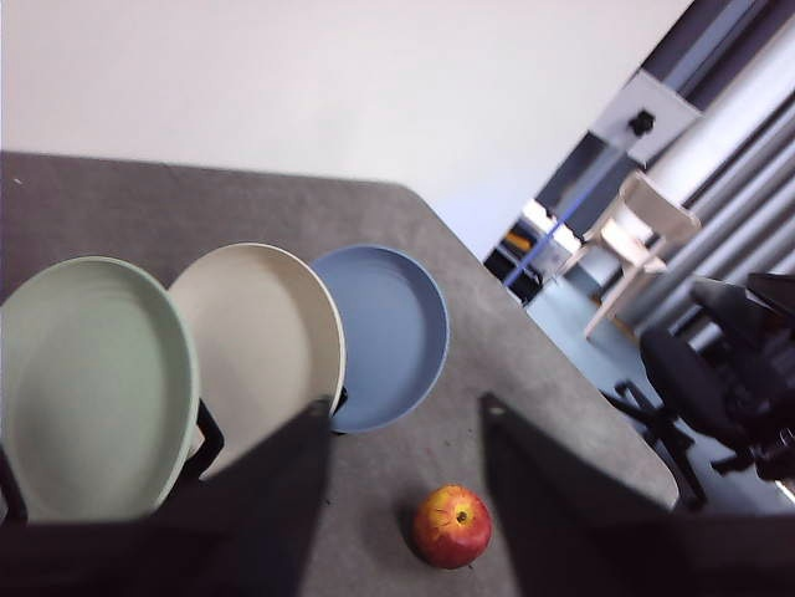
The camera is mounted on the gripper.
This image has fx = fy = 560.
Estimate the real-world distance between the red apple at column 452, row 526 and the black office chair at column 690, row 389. 65.7 in
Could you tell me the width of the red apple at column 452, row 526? 2.9 in
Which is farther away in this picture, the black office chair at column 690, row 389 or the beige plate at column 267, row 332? The black office chair
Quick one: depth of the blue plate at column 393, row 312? 23.1 in
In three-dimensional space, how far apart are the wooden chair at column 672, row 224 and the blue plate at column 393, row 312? 81.8 in
